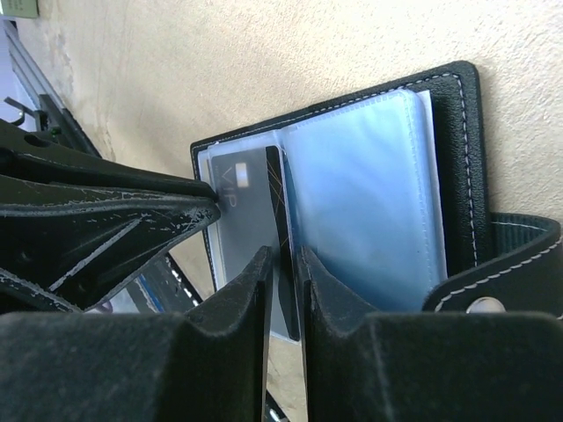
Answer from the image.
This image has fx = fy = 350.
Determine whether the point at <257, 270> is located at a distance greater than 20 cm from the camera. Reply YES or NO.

NO

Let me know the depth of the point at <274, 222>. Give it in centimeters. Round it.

about 15 cm

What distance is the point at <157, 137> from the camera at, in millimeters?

about 240 mm

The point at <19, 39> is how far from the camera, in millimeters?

about 503 mm

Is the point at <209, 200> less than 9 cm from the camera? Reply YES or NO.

NO

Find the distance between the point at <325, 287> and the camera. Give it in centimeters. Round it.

about 10 cm

